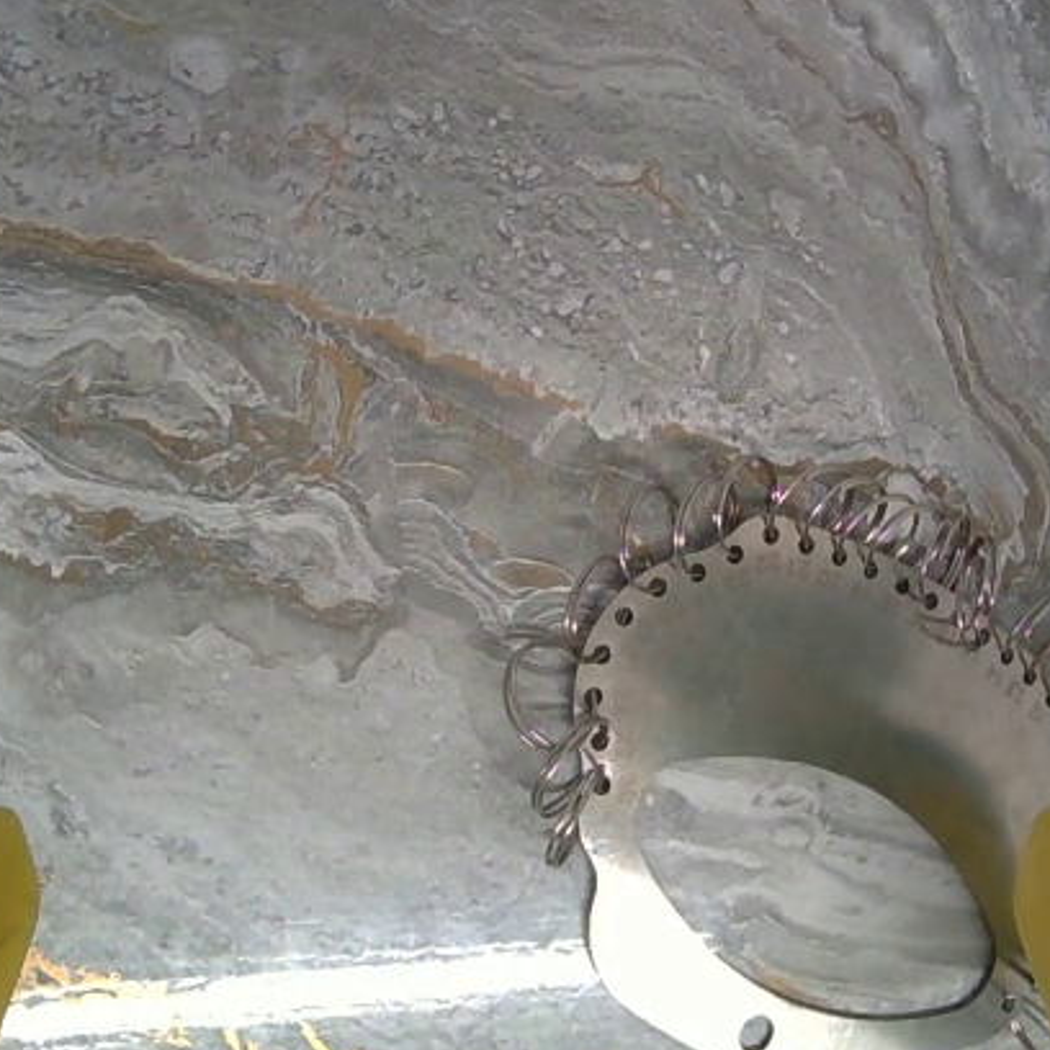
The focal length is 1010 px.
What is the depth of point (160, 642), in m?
0.183
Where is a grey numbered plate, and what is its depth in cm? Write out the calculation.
Position in the image: (791, 657)
Opposite edges: (685, 1043), (915, 600)
Span in the image = sqrt((915 - 685)^2 + (1043 - 600)^2) = 499 px
Real span: about 11.4 cm
Distance from the camera = focal length * real span / span in the image = 1010 * 11.4 / 499 = 23.1 cm
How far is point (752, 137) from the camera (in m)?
0.220
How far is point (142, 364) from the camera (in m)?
0.180
